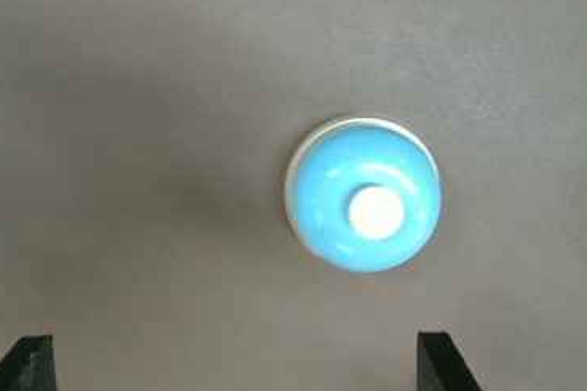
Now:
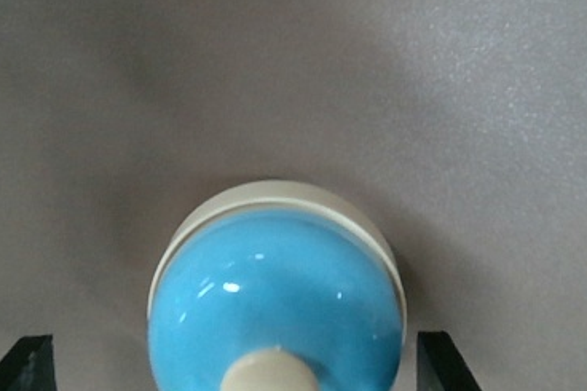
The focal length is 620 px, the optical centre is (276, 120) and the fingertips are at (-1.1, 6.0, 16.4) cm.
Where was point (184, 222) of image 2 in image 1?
[295, 152]
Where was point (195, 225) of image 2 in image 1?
[307, 146]
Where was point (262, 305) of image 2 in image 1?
[362, 170]
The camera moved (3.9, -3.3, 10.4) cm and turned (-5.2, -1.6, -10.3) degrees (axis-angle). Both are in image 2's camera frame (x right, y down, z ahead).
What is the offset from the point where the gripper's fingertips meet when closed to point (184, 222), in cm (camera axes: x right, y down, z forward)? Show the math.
Same point in image 1: (295, 152)
Lens distortion: small
Corrected for the turn = (295, 152) rotated by (5.2, 1.6, 10.3) degrees = (311, 100)
Parallax in x = 311 - 184 = 127 px
Pixels from centre = 311 - 276 = 35 px
Depth = (focal length × move right - pixels from centre × move ahead) / parallax = (620 × 3.9 - 35 × 10.4) / 127 = (2418 - 364) / 127 = 2054 / 127 = 16.2 cm
Right of the camera = (x - centre x) × depth / focal length = (184 - 276) × 16.2 / 620 = -2.4 cm
Down from the camera = (y - centre y) × depth / focal length = (222 - 120) × 16.2 / 620 = 2.7 cm
Offset = (right, down, depth) - fingertips = (-2.4, 2.7, 16.2) - (-1.1, 6.0, 16.4) = (-1.3, -3.3, -0.2) cm
Between the fingers? no
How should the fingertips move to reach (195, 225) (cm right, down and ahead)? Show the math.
Same point in image 1: (307, 146)
Lens distortion: small
Corrected for the turn = (307, 146) rotated by (5.2, 1.6, 10.3) degrees = (324, 97)
Parallax in x = 324 - 195 = 129 px
Pixels from centre = 324 - 276 = 48 px
Depth = (focal length × move right - pixels from centre × move ahead) / parallax = (620 × 3.9 - 48 × 10.4) / 129 = (2418 - 499.2) / 129 = 1918.8 / 129 = 14.9 cm
Right of the camera = (x - centre x) × depth / focal length = (195 - 276) × 14.9 / 620 = -1.9 cm
Down from the camera = (y - centre y) × depth / focal length = (225 - 120) × 14.9 / 620 = 2.5 cm
Offset = (right, down, depth) - fingertips = (-1.9, 2.5, 14.9) - (-1.1, 6.0, 16.4) = (-0.8, -3.5, -1.5) cm
Between the fingers? no
